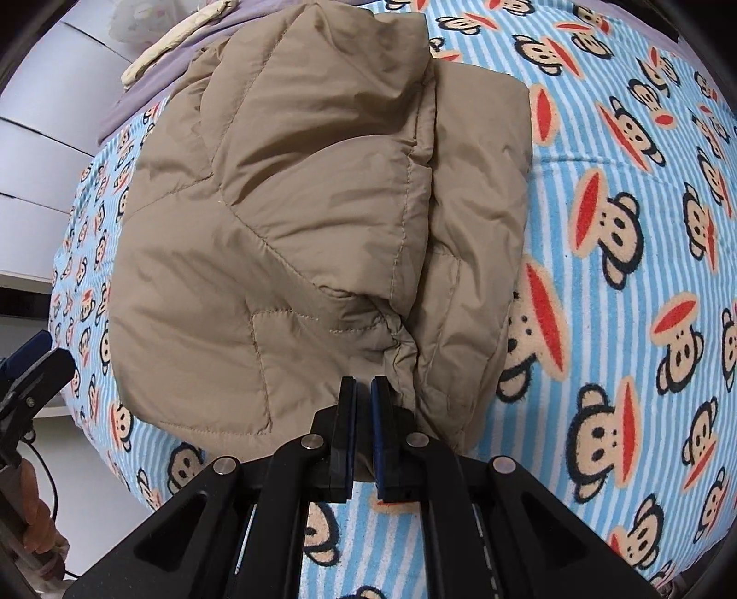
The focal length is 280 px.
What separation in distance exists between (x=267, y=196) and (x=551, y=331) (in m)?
0.163

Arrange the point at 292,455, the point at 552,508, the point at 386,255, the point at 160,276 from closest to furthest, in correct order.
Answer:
the point at 552,508 → the point at 292,455 → the point at 386,255 → the point at 160,276

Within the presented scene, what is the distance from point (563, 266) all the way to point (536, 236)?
0.97 inches

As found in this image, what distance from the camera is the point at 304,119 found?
0.089 meters

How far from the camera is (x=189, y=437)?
139mm

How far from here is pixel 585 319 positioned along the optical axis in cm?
12.9

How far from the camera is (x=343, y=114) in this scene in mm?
90

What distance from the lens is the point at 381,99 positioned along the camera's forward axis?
0.089m

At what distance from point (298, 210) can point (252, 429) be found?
4.26 inches

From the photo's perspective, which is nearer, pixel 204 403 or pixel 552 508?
pixel 552 508

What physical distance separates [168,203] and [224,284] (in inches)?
2.72

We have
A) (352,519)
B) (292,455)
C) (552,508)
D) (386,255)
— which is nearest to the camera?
(552,508)

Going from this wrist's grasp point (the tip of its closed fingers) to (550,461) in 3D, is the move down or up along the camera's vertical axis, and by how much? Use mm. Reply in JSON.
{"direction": "down", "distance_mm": 50}

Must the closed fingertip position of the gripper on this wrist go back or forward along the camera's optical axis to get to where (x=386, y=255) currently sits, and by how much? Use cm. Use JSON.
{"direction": "back", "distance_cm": 2.6}

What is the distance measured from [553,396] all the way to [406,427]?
10.6 centimetres

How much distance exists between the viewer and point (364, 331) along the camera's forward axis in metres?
0.116

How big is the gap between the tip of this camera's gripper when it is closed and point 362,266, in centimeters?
6.1

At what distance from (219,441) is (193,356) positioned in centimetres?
5.1

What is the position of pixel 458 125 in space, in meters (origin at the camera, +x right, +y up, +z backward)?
(0.040, 0.079, -0.093)

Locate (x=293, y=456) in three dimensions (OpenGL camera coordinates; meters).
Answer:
(-0.019, -0.040, -0.071)

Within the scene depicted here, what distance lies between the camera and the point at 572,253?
13.3 centimetres

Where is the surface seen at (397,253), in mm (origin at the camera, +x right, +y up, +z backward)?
(14, 23, -104)

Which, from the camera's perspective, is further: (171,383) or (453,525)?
(171,383)

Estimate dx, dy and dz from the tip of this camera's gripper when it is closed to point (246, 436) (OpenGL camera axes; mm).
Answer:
(-62, -28, -2)

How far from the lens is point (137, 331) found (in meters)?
0.134

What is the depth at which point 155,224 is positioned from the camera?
130 mm

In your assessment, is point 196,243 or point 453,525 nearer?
point 453,525
